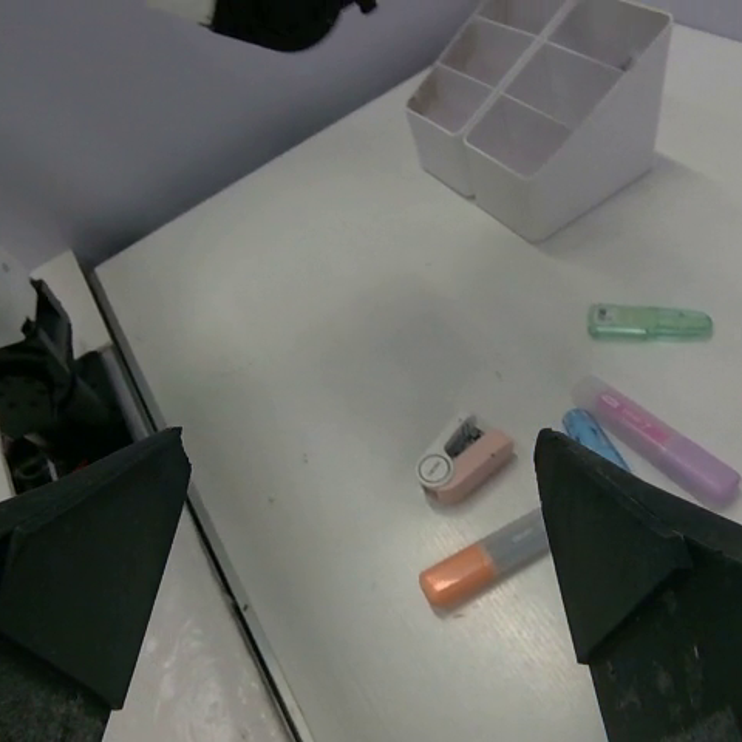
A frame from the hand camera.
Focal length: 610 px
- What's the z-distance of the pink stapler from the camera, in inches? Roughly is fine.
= 16
